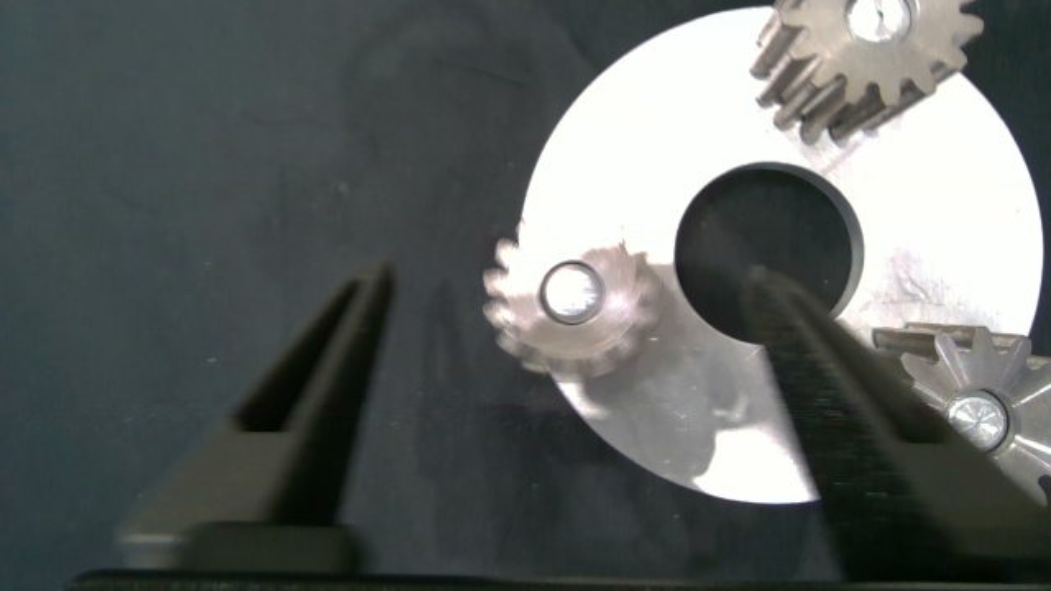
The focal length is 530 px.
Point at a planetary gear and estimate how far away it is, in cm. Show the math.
Position in the image: (570, 311)
Edge pixels: (568, 378), (573, 253)
Apparent size = sqrt((573 - 568)^2 + (378 - 253)^2) = 125 px
Actual size ≈ 3.2 cm
Depth = focal length * actual size / apparent size = 530 * 3.2 / 125 = 13.6 cm
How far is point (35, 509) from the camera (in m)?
0.18
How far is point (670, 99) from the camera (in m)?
0.15
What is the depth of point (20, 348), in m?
0.18
